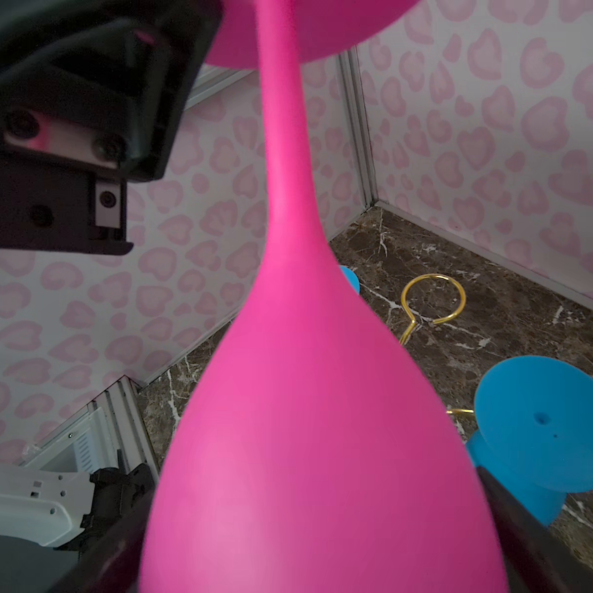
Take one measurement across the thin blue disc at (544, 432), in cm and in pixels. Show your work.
Actual size ~ 7.3 cm
Edge pixels: (517, 472), (586, 374)
Apparent size = sqrt((586 - 517)**2 + (472 - 374)**2) = 120 px
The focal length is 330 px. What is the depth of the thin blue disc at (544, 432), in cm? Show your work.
Distance = focal length * actual size / apparent size = 330 * 7.3 / 120 = 20.1 cm
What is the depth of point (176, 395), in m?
0.67
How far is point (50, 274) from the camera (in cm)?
56.6
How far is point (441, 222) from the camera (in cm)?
76.9
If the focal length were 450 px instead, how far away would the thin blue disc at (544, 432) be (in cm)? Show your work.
Distance = focal length * actual size / apparent size = 450 * 7.3 / 120 = 27.4 cm
